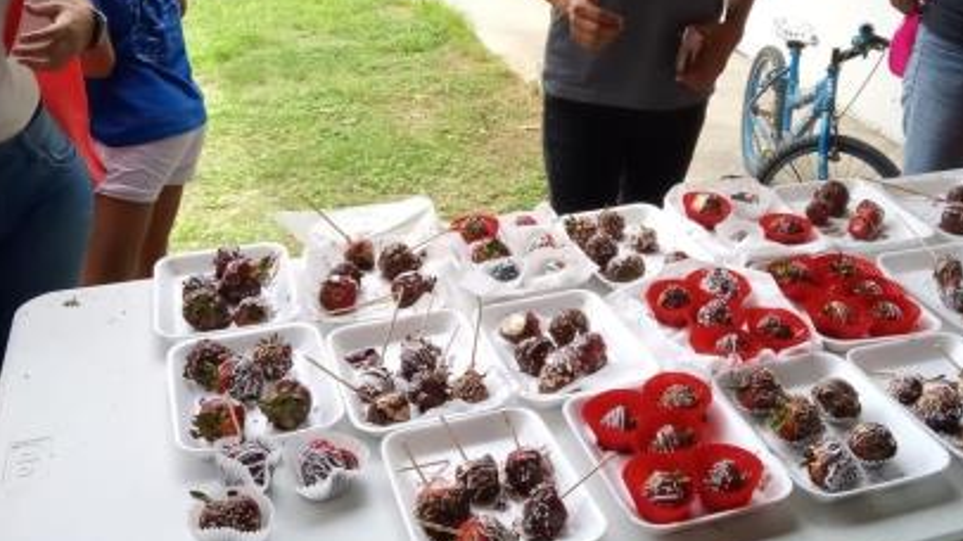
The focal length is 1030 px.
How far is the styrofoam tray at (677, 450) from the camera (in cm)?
129.6
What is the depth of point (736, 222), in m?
1.91
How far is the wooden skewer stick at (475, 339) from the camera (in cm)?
158.7
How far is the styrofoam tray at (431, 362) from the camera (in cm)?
155.4
